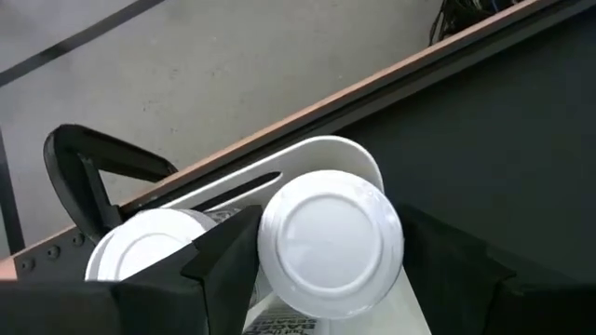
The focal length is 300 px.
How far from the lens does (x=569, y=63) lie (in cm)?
19.4

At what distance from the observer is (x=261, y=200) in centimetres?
14.9

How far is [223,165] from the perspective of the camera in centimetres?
19.7

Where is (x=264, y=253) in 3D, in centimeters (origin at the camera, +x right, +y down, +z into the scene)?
(-1.1, 2.5, 9.0)

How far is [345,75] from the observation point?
1.122m

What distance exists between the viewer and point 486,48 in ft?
0.618

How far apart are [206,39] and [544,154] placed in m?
1.317

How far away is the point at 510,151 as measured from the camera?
0.625 feet

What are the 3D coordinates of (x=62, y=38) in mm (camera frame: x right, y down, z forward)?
(-1102, -615, 1384)

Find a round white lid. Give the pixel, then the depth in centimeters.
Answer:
[331,241], 8.6 centimeters

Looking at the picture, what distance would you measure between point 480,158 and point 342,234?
0.150 meters

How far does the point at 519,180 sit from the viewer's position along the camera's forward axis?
0.187m

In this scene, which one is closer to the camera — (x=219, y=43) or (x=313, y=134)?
(x=313, y=134)

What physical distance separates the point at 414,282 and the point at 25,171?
67.36 inches

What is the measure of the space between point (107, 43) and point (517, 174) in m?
1.631

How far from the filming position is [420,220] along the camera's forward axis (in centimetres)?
8.9

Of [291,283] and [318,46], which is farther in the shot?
[318,46]

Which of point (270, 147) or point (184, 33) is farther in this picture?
point (184, 33)
